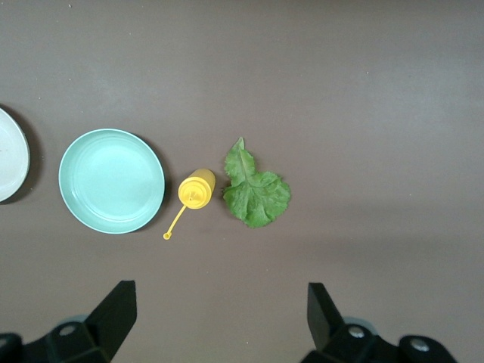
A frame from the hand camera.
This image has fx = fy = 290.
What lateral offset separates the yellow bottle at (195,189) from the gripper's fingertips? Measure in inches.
Around 2.1 in left.
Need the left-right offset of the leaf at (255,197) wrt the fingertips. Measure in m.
0.037 m right or so.
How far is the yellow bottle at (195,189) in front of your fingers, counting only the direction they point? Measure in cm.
25.1 cm forward.
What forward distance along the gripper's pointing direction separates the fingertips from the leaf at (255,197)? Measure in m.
0.391 m.
